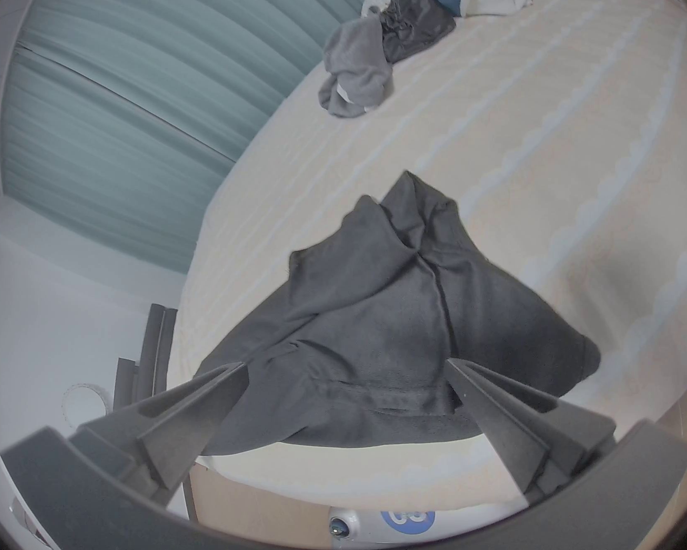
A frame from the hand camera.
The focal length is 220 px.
The estimated depth of the spot at pixel (367, 127) from the camera is 11.3in.
In the comparison between the spot at pixel (475, 223) and the spot at pixel (218, 362), the closer to the camera is the spot at pixel (475, 223).
The distance of the spot at pixel (367, 227) from the spot at pixel (321, 186) is about 6.2in.
Straight-line distance, the spot at pixel (323, 86) to the spot at pixel (367, 127): 8.9in.
The z-distance from the camera to the spot at pixel (367, 227) is 8.0in.
Of the spot at pixel (321, 186) and the spot at pixel (323, 86), the shallower in depth is the spot at pixel (321, 186).
The spot at pixel (475, 223) and the spot at pixel (218, 362) sit about 17.0in from each other.
From the lens, the spot at pixel (360, 445) is about 5.9in away.
